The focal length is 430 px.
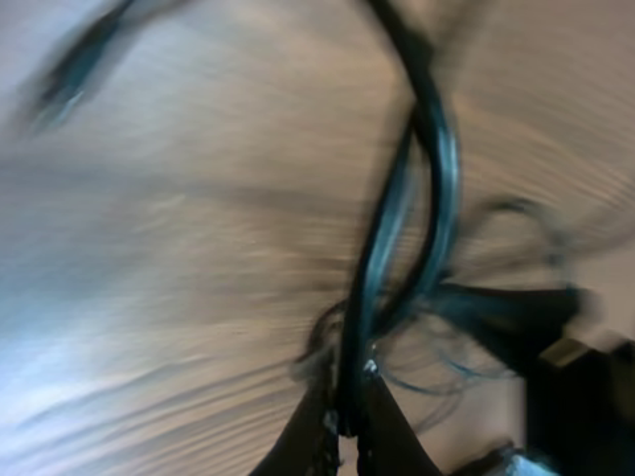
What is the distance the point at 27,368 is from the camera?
0.175m

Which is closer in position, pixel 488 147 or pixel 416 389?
pixel 488 147

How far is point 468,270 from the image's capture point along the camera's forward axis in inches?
13.54

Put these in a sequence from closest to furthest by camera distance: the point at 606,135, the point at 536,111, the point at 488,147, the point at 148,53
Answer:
the point at 148,53 → the point at 488,147 → the point at 536,111 → the point at 606,135

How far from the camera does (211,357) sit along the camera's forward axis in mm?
225

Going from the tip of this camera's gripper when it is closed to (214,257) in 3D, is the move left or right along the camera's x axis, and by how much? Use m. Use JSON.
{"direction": "left", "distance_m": 0.055}

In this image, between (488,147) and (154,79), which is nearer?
(154,79)

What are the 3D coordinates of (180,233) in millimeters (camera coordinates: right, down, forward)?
(-58, -2, 191)

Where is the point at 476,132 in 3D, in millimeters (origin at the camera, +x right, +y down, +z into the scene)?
(109, -72, 285)

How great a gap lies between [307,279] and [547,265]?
312 mm

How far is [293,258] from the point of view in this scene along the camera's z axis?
23.2 cm

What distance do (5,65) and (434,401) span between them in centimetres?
38.2

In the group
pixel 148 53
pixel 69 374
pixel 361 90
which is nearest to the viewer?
pixel 148 53

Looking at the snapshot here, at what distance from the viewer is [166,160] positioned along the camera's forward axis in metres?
0.176

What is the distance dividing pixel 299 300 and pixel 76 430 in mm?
118

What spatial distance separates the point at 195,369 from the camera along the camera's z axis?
0.222m

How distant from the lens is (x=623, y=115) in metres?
0.419

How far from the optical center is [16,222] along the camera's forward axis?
15.6 cm

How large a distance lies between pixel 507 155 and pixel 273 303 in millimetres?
211

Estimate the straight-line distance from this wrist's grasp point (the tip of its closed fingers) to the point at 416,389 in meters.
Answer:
0.292

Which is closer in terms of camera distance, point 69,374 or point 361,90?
point 69,374

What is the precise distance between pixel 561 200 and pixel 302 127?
31.4cm

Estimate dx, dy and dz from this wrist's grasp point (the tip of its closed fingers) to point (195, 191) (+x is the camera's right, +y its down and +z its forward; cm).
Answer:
(-5.9, -5.4, 9.2)

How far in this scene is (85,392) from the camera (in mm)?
192

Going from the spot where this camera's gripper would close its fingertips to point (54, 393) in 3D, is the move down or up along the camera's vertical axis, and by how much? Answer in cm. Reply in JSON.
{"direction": "down", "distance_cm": 3.0}

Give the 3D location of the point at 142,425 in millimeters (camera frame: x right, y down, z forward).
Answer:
(-85, 91, 216)

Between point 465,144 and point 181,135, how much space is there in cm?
18.8
